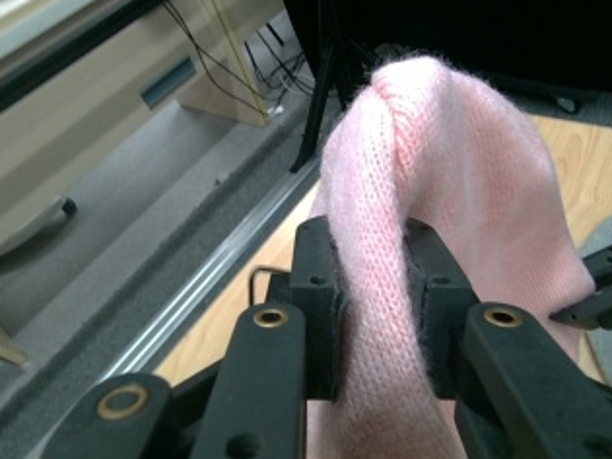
the spot at <84, 28> compared to the spot at <228, 230>, nearer ... the spot at <84, 28>
closest to lens, the spot at <436, 20> or the spot at <416, 424> ... the spot at <416, 424>
the spot at <232, 267> depth estimate ... 128cm
depth reading for the spot at <43, 32> ... 103cm
depth reading for the spot at <10, 343> ... 131cm
distance the spot at <84, 28> to the spot at <232, 267> ... 71cm
